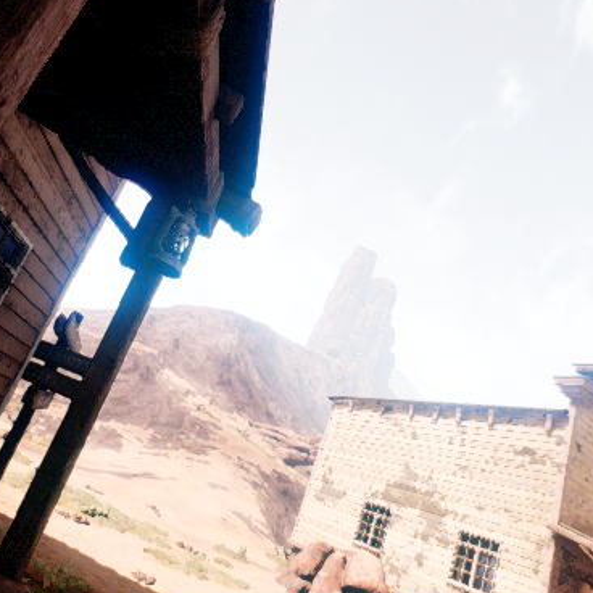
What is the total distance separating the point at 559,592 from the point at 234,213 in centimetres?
1488

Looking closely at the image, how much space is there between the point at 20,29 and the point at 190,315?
2555 inches

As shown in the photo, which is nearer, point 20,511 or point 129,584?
point 20,511

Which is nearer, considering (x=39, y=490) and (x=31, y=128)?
(x=39, y=490)

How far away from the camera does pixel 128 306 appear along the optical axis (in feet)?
11.1

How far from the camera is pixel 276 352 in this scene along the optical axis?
78.4m

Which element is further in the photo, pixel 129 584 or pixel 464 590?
pixel 464 590

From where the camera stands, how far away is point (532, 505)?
1484 centimetres

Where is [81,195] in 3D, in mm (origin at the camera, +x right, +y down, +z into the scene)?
(-2583, -1198, 5894)

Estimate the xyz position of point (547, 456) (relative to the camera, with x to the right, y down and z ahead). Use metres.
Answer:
(6.81, 4.46, 15.22)

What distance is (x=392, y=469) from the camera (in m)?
19.0

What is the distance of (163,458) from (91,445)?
15.7 ft

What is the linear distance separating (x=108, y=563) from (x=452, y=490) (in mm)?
11531

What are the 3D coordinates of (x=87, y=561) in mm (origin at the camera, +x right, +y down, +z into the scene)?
(-3354, 4248, 7845)

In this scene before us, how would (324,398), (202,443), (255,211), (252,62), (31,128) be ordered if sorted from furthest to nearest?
1. (324,398)
2. (202,443)
3. (31,128)
4. (255,211)
5. (252,62)

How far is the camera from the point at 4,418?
31.9 meters

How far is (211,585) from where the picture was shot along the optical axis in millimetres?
10751

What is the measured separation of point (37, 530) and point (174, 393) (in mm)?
42696

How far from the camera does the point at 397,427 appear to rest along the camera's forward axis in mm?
19784

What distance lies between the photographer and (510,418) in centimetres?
1664

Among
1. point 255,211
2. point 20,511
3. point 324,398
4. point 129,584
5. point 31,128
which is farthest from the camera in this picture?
point 324,398

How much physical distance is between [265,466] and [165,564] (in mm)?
26901

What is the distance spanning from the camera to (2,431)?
2766cm
